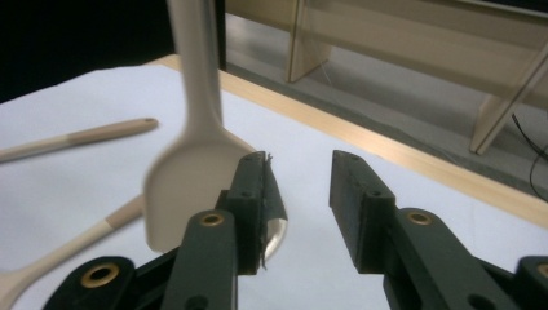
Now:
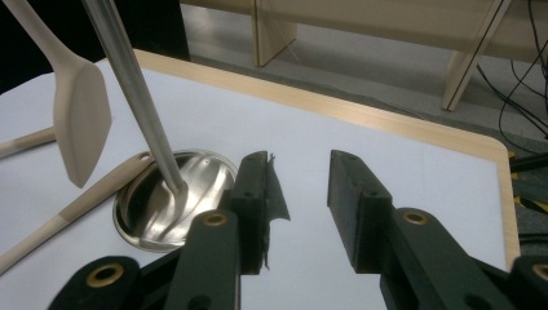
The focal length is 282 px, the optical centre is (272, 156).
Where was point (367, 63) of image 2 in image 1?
[397, 94]
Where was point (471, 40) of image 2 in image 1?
[510, 87]
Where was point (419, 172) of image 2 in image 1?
[467, 230]
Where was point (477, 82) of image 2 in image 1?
[510, 129]
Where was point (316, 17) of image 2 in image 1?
[353, 43]
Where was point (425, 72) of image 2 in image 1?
[456, 111]
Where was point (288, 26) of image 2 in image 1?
[323, 47]
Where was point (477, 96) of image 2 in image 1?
[509, 143]
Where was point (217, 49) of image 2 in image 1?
[250, 60]
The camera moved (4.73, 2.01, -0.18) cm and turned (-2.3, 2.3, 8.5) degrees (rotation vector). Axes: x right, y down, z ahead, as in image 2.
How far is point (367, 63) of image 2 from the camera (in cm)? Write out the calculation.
Same point in image 1: (397, 94)
Lens distortion: small
With the camera's turn undone = (397, 94) rotated by (2.3, -2.3, -8.5) degrees = (374, 66)
Disparity in x = 374 - 367 = 7 px, too small to triangulate
Estimated depth ≈ 188.6 cm
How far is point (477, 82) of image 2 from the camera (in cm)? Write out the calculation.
Same point in image 1: (510, 129)
Lens distortion: small
With the camera's turn undone = (510, 129) rotated by (2.3, -2.3, -8.5) degrees = (486, 85)
Disparity in x = 486 - 477 = 9 px, too small to triangulate
Estimated depth ≈ 170.0 cm
